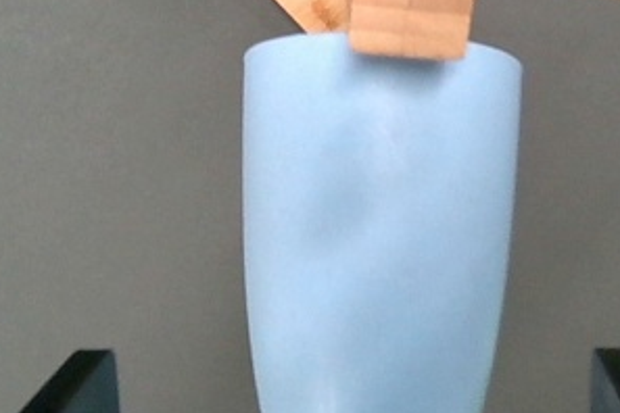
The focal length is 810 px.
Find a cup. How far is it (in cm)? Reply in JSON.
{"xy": [378, 161], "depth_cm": 18.3}
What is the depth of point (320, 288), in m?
0.188
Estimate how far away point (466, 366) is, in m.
0.196
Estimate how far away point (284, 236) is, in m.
0.193
